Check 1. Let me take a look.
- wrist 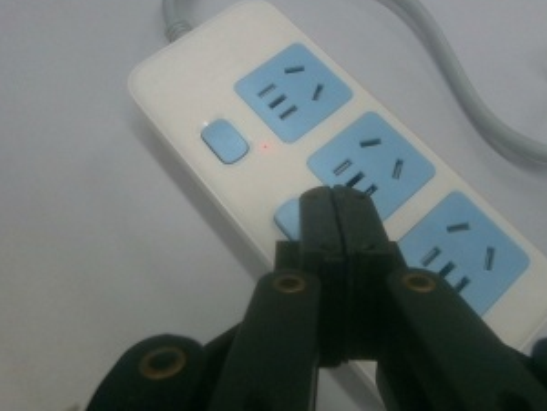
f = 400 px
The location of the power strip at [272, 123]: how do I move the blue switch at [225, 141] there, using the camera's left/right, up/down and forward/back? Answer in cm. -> 1.7 cm to the right, 0.7 cm up and 0.3 cm forward
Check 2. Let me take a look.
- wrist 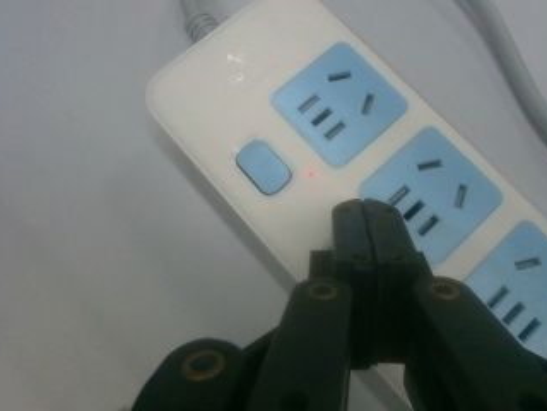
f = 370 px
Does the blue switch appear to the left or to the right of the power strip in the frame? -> left
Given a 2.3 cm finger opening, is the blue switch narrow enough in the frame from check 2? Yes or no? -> yes
